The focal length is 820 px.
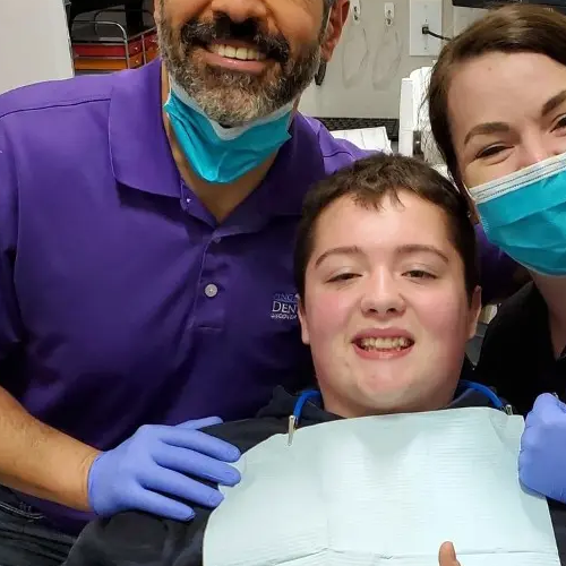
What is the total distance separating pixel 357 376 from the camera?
3.85 feet

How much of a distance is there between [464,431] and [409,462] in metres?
0.09

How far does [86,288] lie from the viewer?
1302mm

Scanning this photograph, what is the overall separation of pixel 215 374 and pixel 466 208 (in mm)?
493

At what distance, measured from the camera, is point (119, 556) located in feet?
3.55

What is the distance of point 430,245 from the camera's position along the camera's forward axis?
1.23 m

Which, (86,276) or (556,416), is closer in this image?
(556,416)

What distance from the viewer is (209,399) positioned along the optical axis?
1.37 metres

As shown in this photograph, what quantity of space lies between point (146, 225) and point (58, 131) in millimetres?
208

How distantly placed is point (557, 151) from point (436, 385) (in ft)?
1.23

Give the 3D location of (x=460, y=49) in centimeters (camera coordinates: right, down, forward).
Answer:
(27, -36, 124)

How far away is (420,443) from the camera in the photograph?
3.74ft

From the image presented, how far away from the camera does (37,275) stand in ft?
4.26

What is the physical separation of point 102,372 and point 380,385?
1.50 feet

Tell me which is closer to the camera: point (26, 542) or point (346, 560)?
point (346, 560)

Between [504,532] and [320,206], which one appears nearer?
[504,532]

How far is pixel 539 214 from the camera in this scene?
1.12m

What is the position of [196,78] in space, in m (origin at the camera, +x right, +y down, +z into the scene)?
(-0.13, -0.31, 1.26)

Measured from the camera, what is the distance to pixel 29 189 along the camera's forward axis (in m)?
1.28

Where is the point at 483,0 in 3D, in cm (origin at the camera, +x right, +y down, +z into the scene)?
(66, -92, 264)

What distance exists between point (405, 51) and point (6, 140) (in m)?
2.12
